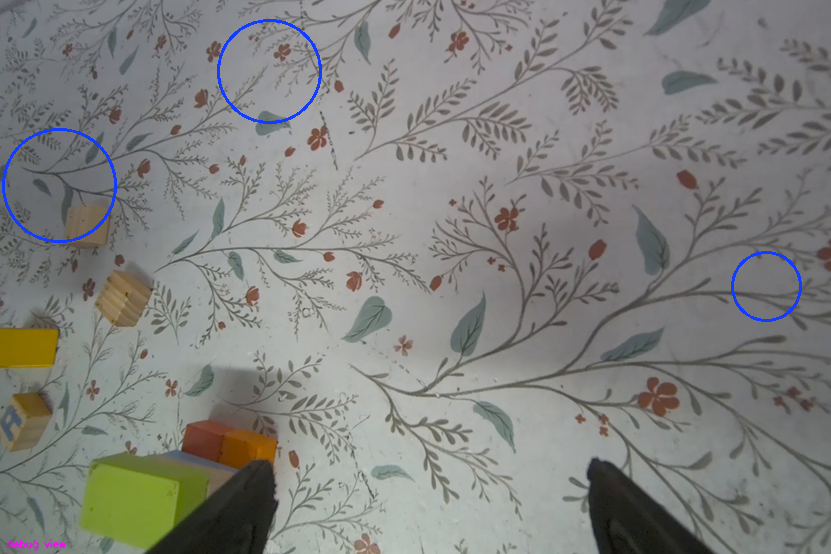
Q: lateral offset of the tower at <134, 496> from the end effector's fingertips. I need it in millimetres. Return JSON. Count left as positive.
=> {"left_mm": 136}
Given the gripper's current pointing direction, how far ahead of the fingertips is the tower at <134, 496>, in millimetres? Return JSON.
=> {"result_mm": 38}
